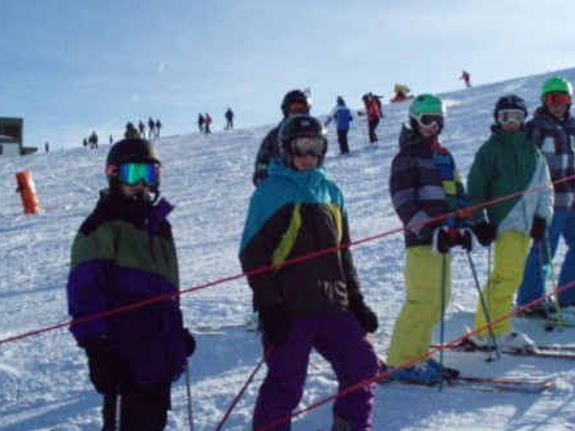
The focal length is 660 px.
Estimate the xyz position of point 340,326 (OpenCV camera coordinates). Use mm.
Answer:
(262, 546, 3196)

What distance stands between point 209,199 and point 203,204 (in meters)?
0.67

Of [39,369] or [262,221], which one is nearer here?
[262,221]

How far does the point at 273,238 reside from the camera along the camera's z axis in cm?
314

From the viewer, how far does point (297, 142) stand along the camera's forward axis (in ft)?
10.6

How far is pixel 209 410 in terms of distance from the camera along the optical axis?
4.17 meters

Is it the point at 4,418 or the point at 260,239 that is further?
the point at 4,418

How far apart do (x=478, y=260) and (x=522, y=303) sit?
102 inches

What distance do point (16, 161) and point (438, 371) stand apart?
2920 cm

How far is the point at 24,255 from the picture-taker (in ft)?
39.0

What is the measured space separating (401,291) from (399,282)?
39 centimetres

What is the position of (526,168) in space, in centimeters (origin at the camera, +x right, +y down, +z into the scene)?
(179, -36, 484)

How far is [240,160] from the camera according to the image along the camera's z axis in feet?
74.0

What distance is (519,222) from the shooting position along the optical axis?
470cm

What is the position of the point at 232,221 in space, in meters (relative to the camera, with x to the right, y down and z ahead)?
(-1.08, 0.12, 13.19)

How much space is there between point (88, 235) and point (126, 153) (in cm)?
41

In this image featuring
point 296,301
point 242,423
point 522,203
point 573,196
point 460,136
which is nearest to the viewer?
point 296,301

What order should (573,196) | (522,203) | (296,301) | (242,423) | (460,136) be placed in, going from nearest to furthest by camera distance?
(296,301), (242,423), (522,203), (573,196), (460,136)

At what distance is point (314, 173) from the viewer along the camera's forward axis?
128 inches

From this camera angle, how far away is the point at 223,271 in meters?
8.94

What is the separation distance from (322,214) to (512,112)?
7.61ft

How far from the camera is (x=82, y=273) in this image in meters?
2.74
